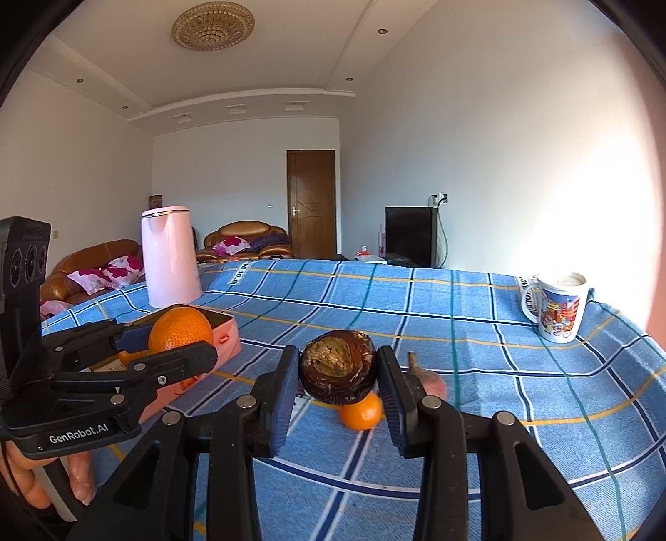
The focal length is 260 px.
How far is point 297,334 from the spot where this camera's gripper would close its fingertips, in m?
0.24

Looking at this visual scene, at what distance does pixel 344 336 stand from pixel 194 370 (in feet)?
0.28

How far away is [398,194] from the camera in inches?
91.33

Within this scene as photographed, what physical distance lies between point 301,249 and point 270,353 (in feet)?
14.26

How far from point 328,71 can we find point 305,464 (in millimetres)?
3718

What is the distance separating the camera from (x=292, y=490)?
5.17 inches

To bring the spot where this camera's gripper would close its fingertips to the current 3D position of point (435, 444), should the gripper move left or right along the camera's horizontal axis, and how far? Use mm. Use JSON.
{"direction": "right", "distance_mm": 26}

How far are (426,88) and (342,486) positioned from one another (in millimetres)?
2292

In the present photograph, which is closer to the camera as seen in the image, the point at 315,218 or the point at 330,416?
the point at 330,416

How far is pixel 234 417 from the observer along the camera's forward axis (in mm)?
69

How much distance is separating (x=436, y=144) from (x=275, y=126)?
3.37 metres

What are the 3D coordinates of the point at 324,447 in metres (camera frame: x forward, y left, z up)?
(0.172, 0.009, -0.126)

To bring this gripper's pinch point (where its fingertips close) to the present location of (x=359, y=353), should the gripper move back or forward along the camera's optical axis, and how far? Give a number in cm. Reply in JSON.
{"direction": "back", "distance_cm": 2.0}

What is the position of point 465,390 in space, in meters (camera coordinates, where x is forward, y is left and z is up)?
(0.220, -0.130, -0.104)

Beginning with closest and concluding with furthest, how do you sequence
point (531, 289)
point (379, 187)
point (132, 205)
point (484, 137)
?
point (531, 289), point (484, 137), point (379, 187), point (132, 205)

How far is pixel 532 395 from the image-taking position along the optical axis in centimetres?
19.2

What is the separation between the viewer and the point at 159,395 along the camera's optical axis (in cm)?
19.5

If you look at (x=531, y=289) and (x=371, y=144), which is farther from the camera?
(x=371, y=144)

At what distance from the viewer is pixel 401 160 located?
7.072 feet

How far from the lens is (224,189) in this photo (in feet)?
12.73

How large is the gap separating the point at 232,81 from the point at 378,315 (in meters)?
3.78

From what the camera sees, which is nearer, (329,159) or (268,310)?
(268,310)

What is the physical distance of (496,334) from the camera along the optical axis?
0.33 m

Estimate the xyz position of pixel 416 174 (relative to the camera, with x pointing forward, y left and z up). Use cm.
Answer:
(194.3, -67.6, 94.9)

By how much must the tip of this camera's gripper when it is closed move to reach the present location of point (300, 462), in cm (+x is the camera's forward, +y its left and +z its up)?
(2.7, 2.8, -9.4)

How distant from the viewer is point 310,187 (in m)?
4.31

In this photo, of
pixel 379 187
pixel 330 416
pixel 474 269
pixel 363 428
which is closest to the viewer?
pixel 363 428
